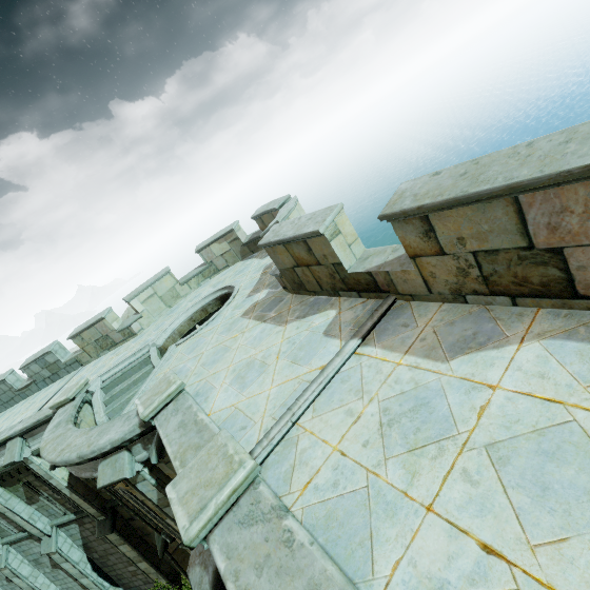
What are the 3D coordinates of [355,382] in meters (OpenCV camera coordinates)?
(0.76, 1.08, 4.20)

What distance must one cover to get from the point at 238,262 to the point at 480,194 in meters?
12.7

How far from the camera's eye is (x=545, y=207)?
110 inches

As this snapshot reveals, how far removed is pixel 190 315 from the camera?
12.9 metres

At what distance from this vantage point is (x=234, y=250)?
48.9 ft

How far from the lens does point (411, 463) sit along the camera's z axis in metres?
2.96

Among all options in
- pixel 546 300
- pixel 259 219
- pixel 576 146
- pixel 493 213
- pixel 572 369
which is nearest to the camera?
pixel 576 146

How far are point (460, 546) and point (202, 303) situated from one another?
38.4ft

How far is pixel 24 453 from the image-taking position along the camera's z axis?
1222 centimetres

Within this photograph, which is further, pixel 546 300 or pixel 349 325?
pixel 349 325

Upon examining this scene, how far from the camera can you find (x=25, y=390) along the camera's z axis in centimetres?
1672

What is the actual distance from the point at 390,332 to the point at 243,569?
9.91 ft

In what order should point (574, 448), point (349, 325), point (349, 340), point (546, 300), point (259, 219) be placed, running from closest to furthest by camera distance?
point (574, 448), point (546, 300), point (349, 340), point (349, 325), point (259, 219)

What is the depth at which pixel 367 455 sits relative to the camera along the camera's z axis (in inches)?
129

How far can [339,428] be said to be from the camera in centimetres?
376

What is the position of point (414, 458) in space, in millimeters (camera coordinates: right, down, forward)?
(1048, 1427, 2975)

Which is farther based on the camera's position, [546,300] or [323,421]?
[323,421]

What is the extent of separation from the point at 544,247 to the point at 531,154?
2.74ft

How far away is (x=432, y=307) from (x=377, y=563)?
2.99 metres

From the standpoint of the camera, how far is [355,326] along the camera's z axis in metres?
5.27

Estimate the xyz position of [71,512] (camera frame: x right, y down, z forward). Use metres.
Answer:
(-9.30, 9.03, 14.59)

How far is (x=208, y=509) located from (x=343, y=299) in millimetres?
3898
